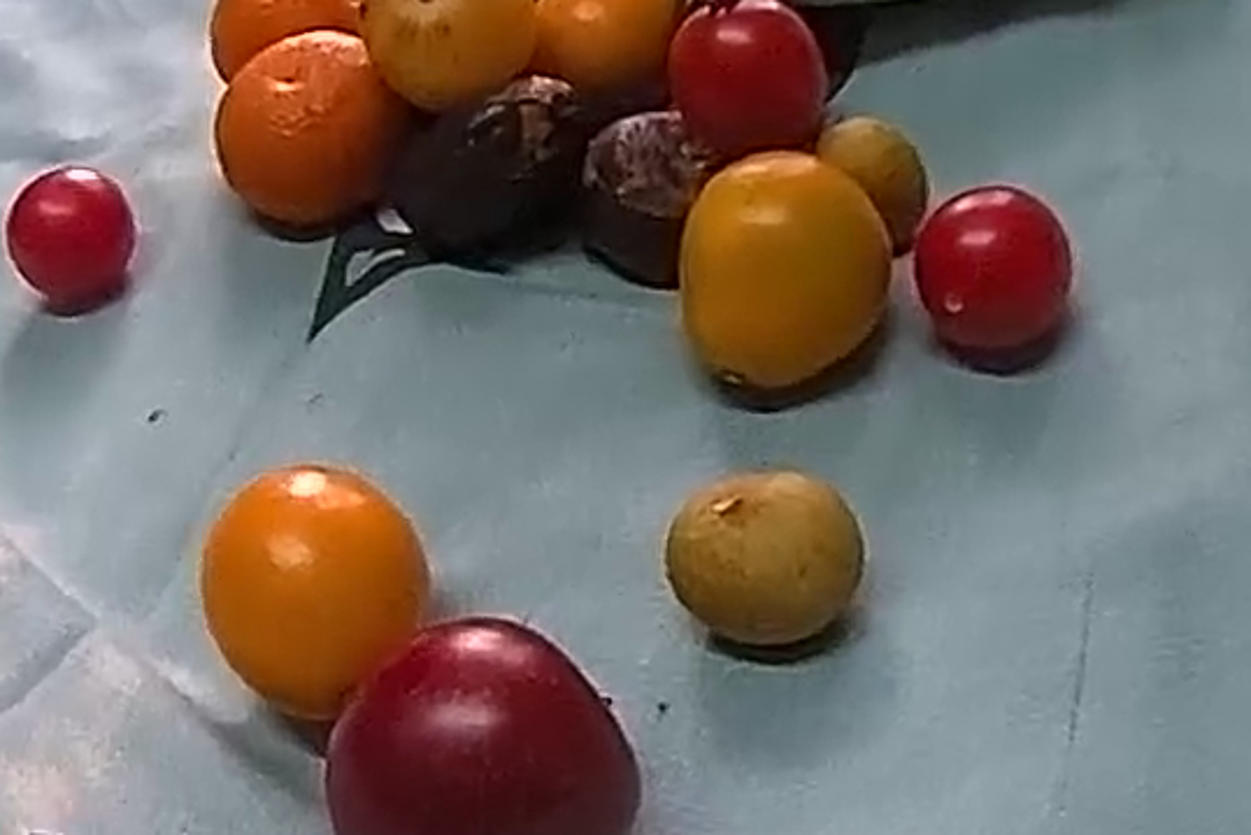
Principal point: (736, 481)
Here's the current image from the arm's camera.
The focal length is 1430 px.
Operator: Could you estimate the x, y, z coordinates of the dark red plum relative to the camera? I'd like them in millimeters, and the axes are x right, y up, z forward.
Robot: (-29, -39, 164)
